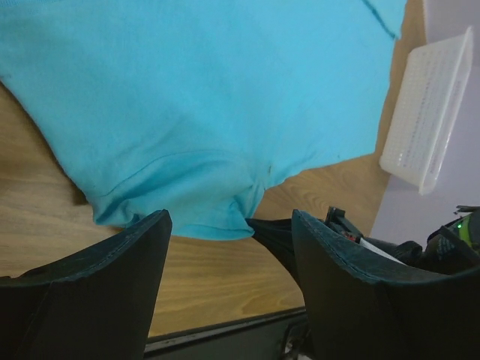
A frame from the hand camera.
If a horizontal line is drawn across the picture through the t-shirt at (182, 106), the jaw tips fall below it.
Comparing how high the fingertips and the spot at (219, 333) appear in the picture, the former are higher.
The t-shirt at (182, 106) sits 11 cm from the gripper's fingertips.
